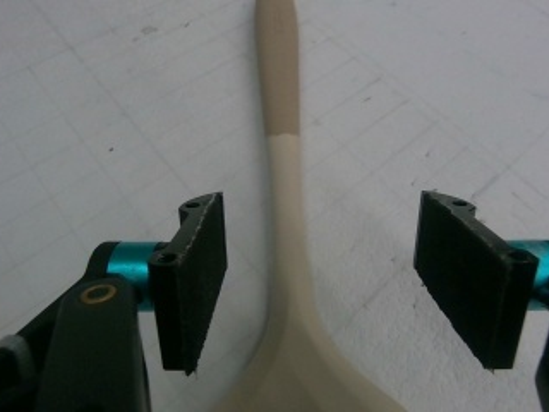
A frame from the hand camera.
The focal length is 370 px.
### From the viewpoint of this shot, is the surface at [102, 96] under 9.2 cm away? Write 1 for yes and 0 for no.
0

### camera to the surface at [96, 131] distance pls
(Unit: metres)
Around 0.177 m.

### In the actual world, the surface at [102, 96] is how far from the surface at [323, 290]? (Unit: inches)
Around 5.6 in.

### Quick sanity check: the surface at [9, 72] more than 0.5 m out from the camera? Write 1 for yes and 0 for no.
0

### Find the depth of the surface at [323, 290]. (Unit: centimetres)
Around 14.7 cm.

